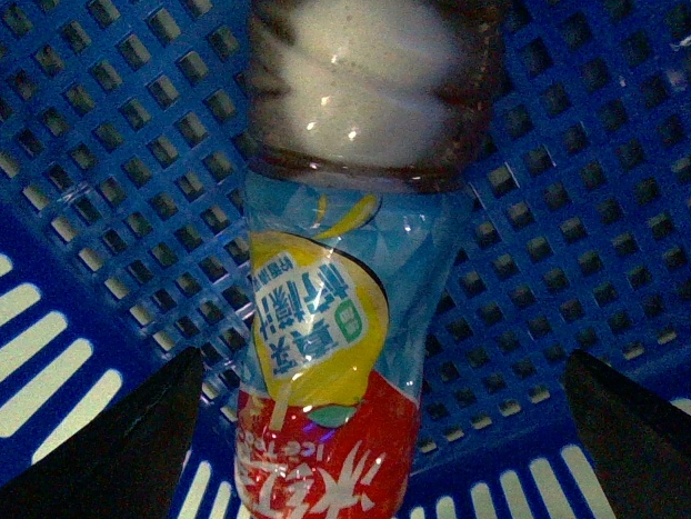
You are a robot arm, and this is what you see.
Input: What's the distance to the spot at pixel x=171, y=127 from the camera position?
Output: 0.161 m.
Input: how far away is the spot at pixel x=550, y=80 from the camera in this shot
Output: 0.148 m.
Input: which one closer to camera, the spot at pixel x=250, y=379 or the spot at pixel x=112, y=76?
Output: The spot at pixel x=250, y=379.
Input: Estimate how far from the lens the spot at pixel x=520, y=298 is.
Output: 0.175 m.
